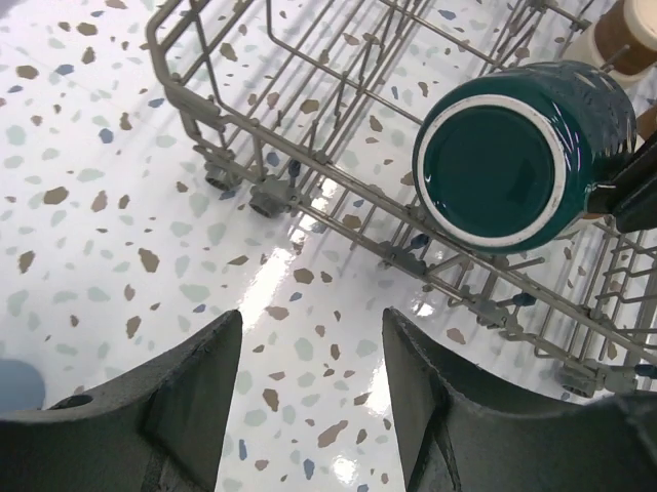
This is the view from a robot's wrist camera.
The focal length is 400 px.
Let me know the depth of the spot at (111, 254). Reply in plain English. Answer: Roughly 35.1 cm from the viewpoint.
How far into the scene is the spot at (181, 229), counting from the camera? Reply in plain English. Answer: Estimated at 36.5 cm.
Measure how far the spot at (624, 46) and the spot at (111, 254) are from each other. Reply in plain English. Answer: Roughly 48.4 cm in a straight line.
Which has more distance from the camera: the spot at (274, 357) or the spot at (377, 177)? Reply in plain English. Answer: The spot at (377, 177).
